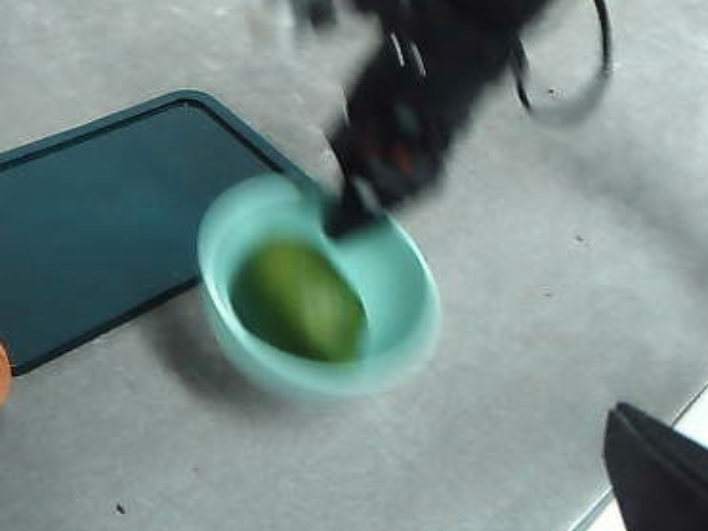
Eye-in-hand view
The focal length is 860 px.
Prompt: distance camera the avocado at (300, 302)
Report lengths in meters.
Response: About 0.458 m.

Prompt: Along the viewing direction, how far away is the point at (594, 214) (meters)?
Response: Approximately 0.690 m.

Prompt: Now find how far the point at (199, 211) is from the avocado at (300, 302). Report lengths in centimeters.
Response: Roughly 16.3 cm.

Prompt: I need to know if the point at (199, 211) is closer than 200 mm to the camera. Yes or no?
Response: no

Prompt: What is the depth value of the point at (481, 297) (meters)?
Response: Around 0.596 m.

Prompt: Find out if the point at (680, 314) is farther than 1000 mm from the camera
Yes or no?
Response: no

